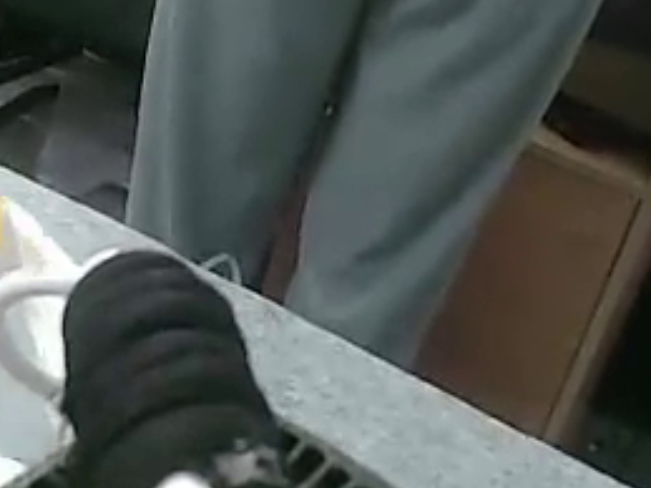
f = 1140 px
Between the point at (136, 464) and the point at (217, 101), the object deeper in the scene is the point at (217, 101).
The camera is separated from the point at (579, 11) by 85 cm.
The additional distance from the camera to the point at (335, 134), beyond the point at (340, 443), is 39 cm.
